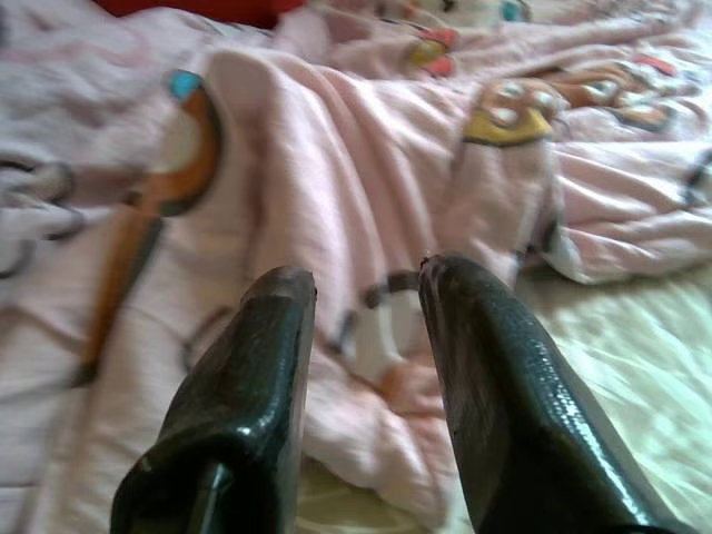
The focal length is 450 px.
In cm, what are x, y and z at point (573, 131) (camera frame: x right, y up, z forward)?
(20.4, 11.9, 40.1)

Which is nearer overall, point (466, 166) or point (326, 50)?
point (466, 166)

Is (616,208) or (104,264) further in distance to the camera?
(616,208)

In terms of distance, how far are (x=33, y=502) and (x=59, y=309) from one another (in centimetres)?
7.8

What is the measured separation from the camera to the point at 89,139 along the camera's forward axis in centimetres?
30.8

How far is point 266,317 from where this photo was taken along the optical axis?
0.069 metres

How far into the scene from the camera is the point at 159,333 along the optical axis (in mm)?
199

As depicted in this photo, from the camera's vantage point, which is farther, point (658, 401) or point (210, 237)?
point (658, 401)

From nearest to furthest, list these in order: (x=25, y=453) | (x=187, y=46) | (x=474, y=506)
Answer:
(x=474, y=506), (x=25, y=453), (x=187, y=46)

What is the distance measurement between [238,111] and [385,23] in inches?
17.88

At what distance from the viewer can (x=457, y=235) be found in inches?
9.17

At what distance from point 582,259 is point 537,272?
3.1 centimetres

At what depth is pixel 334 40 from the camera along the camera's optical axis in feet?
1.910

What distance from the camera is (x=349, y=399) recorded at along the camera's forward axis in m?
0.212

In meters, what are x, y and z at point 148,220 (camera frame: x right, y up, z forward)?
(-0.097, 0.020, 0.213)

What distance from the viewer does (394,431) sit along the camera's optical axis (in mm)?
215

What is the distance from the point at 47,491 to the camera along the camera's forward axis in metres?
0.177

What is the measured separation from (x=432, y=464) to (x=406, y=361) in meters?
0.051

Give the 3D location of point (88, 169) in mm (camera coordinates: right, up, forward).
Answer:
(-172, 61, 291)

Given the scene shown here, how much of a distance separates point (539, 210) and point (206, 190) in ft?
0.667

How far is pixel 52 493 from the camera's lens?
176 millimetres

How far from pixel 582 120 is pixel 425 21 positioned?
0.301 metres

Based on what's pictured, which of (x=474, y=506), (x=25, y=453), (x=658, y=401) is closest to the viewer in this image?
(x=474, y=506)
